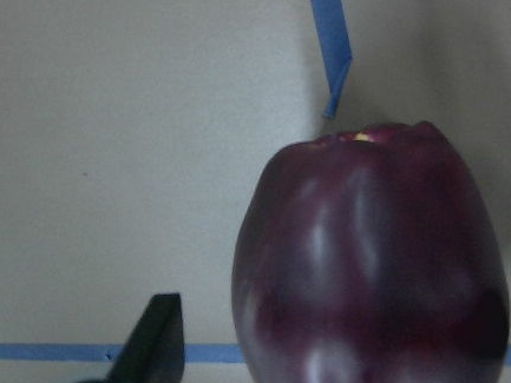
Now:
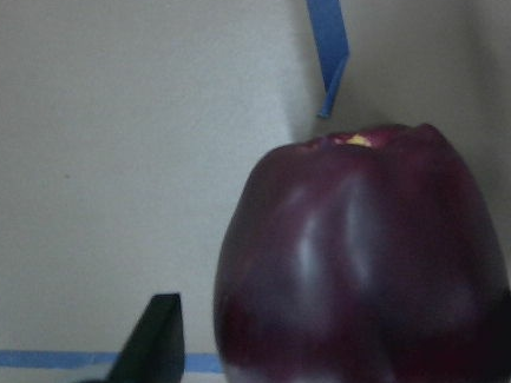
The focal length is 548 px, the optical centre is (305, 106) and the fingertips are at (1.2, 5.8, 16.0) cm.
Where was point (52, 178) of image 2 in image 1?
[70, 176]
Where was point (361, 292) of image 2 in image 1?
[371, 276]
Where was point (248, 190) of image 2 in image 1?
[262, 184]
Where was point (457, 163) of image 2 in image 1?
[454, 157]
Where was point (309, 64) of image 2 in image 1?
[315, 68]
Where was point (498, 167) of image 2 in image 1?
[492, 162]
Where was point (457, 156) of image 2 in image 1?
[454, 151]
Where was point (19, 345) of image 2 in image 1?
[35, 339]
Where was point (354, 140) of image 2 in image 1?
[359, 138]
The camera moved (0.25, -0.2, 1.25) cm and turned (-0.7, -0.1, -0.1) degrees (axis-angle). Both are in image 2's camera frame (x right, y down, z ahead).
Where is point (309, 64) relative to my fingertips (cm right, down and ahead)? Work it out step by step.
In image 1: (315, 68)
Lens distortion: small
With the camera's turn undone = (315, 68) rotated by (0.7, 0.1, 0.1) degrees = (316, 61)
Disparity in x = 316 - 309 = 7 px, too small to triangulate
Depth: about 17.0 cm
Right of the camera = (x - centre x) * depth / focal length = (309 - 305) * 17.0 / 548 = 0.1 cm
Down from the camera = (y - centre y) * depth / focal length = (64 - 106) * 17.0 / 548 = -1.3 cm
Offset = (right, down, depth) - fingertips = (0.1, -1.3, 17.0) - (1.2, 5.8, 16.0) = (-1.1, -7.1, 1.0) cm
Between the fingers? no
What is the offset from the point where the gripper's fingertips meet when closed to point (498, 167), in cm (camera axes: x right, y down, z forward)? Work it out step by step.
In image 1: (492, 162)
Lens distortion: small
With the camera's turn undone = (492, 162) rotated by (0.7, 0.1, 0.1) degrees = (493, 156)
Disparity in y = 156 - 167 = -11 px
Pixels from centre = 156 - 106 = 50 px
Depth = (focal length * move down - pixels from centre * move ahead) / disparity = (548 * (-0.2) - 50 * 1.25) / (-11) = (-109.6 - 62.5) / (-11) = -172.1 / (-11) = 15.6 cm
Right of the camera = (x - centre x) * depth / focal length = (498 - 305) * 15.6 / 548 = 5.5 cm
Down from the camera = (y - centre y) * depth / focal length = (167 - 106) * 15.6 / 548 = 1.7 cm
Offset = (right, down, depth) - fingertips = (5.5, 1.7, 15.6) - (1.2, 5.8, 16.0) = (4.3, -4.1, -0.4) cm
Between the fingers? no
